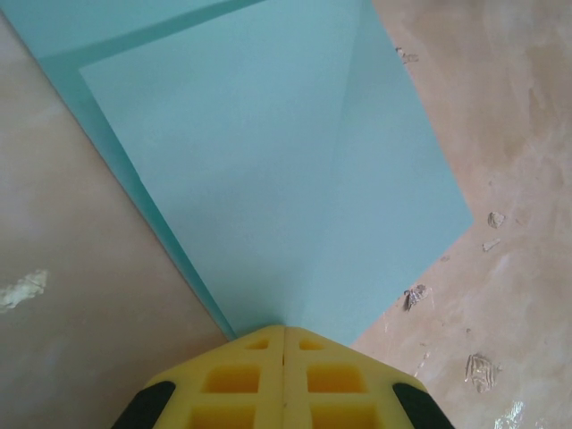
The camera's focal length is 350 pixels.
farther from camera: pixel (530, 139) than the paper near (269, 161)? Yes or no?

Yes

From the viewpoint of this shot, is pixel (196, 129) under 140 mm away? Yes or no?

Yes

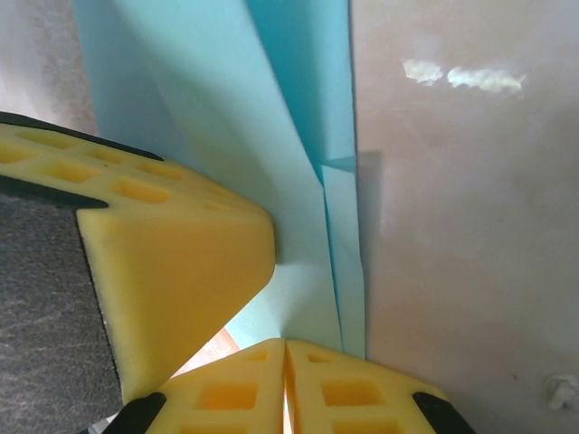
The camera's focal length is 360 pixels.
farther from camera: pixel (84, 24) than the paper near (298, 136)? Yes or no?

Yes

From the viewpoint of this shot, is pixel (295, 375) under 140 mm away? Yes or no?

Yes

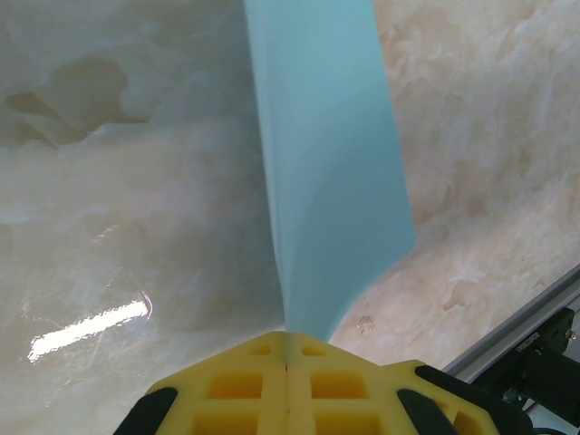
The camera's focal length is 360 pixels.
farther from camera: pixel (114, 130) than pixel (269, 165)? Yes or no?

No

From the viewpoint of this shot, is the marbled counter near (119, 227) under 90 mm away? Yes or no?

No

